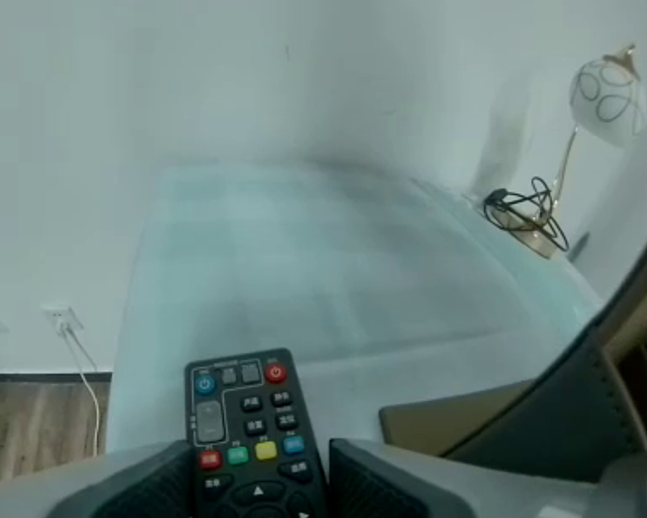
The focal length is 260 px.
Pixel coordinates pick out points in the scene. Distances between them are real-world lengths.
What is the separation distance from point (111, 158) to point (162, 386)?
375mm

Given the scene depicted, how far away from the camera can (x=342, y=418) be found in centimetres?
11.2

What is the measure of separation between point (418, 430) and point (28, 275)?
2.250ft

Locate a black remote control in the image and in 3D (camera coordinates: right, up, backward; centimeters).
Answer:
(255, 471), at (-2.4, -8.6, -7.9)

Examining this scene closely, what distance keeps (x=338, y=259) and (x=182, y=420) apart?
0.17 meters

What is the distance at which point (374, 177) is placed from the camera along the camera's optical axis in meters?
0.47

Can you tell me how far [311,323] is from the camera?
15.9 cm

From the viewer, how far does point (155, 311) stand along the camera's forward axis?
0.434ft

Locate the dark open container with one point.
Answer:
(518, 403)

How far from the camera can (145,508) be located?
41 millimetres

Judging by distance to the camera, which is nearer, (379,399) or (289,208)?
(379,399)

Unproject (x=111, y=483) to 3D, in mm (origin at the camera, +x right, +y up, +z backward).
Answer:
(-59, -62, -38)

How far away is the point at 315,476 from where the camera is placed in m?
0.08

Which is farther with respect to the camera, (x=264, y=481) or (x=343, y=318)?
(x=343, y=318)

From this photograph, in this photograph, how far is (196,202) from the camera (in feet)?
0.85

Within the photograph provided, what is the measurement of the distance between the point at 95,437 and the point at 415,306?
1.04m

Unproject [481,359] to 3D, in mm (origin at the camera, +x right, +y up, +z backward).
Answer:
(123, -69, -178)

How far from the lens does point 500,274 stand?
315 millimetres
